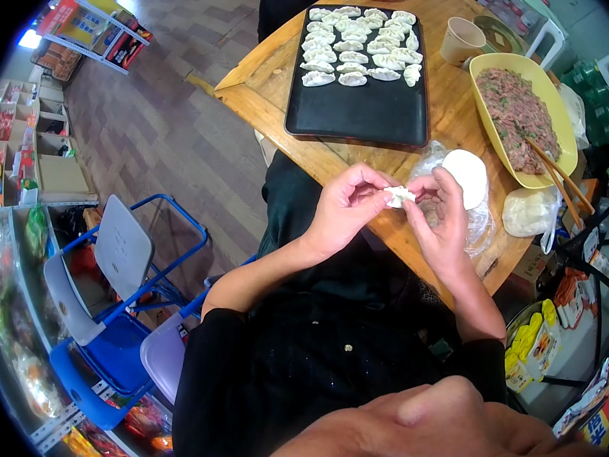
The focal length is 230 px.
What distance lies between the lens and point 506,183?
0.300m

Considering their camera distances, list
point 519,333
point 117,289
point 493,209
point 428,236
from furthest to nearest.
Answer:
point 117,289 > point 519,333 > point 493,209 > point 428,236

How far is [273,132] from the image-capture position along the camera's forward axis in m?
0.370

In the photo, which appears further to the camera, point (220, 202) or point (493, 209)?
point (220, 202)

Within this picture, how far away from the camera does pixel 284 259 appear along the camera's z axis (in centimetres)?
30.2

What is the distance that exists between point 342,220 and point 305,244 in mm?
56

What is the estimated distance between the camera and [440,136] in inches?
12.62

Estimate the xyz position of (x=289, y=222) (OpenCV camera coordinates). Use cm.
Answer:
(-2.5, -0.9, 39.0)

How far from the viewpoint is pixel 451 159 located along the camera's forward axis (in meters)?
0.284

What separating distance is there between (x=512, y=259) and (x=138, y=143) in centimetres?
181.0

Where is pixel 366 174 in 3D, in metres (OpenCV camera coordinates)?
(0.069, -0.061, 0.252)

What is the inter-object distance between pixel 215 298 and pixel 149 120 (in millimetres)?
1461

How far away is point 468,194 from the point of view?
28.8cm

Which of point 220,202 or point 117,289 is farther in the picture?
point 220,202

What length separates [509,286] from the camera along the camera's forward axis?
2.220ft

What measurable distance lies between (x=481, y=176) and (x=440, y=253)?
0.527 ft

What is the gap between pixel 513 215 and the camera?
27.3 cm

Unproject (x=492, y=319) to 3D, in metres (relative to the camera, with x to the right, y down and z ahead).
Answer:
(0.303, 0.149, 0.267)

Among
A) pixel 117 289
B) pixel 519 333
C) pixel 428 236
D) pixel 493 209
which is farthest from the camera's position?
pixel 117 289

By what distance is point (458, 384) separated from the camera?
0.183 ft

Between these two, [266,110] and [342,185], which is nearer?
[342,185]

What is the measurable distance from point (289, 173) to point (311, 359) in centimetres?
28.1

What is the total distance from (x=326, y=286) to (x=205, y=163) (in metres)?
0.994
